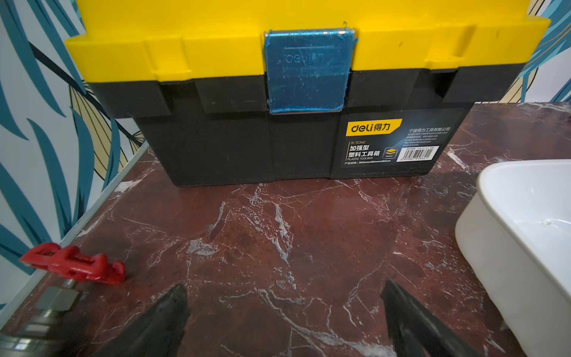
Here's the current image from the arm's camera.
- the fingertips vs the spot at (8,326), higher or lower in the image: higher
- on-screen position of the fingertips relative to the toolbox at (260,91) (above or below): below
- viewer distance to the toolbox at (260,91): 0.16 m
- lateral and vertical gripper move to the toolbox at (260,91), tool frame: 0.02 m left, 0.07 m up
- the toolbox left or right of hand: left
